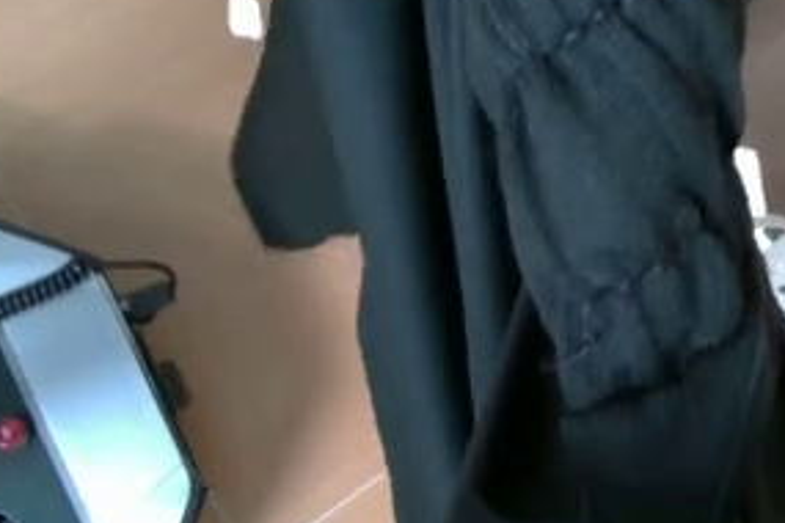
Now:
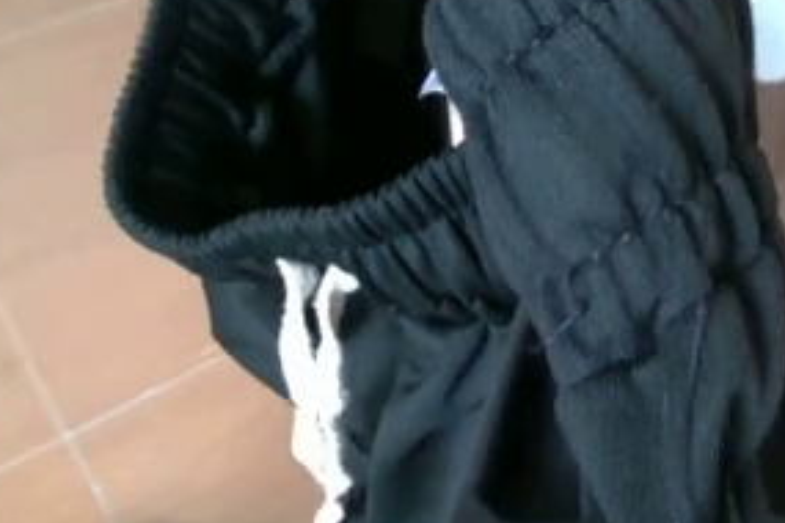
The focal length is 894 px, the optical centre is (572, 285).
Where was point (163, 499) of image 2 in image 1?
[1, 78]
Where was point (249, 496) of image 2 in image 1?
[102, 82]
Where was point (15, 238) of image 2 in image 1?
out of view
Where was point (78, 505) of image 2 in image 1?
out of view
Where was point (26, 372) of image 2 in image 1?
out of view
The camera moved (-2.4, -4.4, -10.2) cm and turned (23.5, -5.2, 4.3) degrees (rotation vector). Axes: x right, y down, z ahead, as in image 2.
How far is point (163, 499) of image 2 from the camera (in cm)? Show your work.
Match in image 1: (1, 78)
Lens distortion: too large to triangulate
Depth by eye ≈ 121.2 cm
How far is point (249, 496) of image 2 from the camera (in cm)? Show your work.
Match in image 1: (102, 82)
Lens distortion: small
Corrected for the turn = (102, 82) rotated by (-23.5, 5.2, -4.3) degrees = (202, 486)
Parallax in x = 202 - 249 = -47 px
Pixels from centre = 202 - 572 = -370 px
Depth = (focal length × move right - pixels from centre × move ahead) / parallax = (894 × (-2.4) - (-370) × (-10.2)) / (-47) = (-2145.6 - 3774) / (-47) = -5919.6 / (-47) = 125.9 cm
